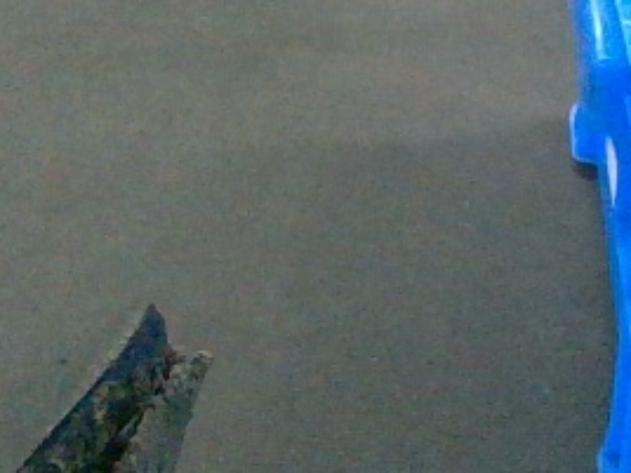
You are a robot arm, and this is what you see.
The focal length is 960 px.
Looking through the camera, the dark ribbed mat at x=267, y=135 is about 55.4 cm away.
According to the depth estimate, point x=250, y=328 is 42.6 cm from the camera.
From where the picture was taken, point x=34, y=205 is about 51.6 cm away.
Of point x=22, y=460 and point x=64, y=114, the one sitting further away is point x=64, y=114.
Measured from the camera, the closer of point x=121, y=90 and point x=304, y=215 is point x=304, y=215.
